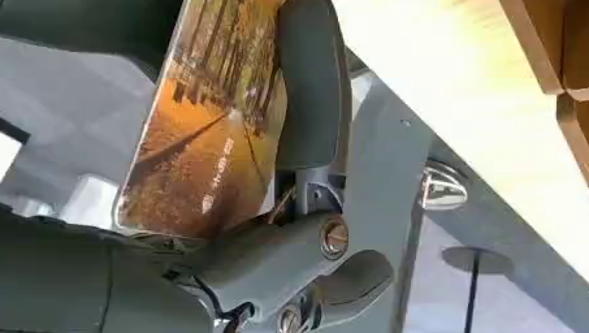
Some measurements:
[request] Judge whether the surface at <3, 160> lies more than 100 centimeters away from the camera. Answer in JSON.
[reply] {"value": true}
